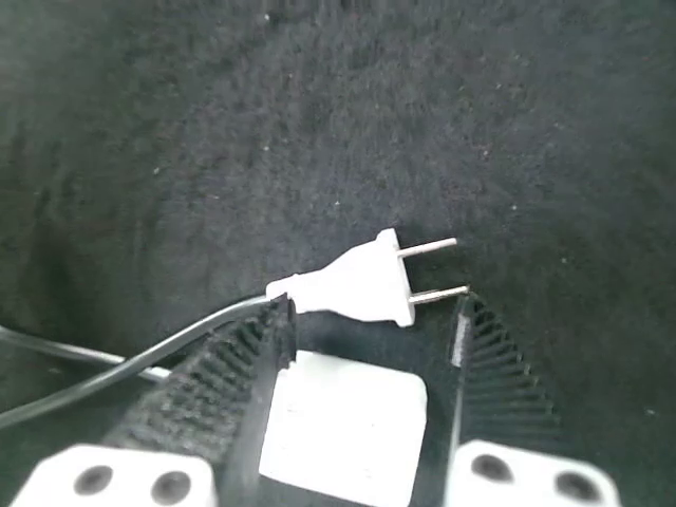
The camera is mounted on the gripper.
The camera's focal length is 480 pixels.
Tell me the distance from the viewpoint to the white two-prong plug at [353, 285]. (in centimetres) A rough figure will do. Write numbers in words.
Thirteen centimetres.

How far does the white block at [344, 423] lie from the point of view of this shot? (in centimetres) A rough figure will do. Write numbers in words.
Thirteen centimetres.

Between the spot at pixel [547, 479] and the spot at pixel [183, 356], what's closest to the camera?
The spot at pixel [547, 479].

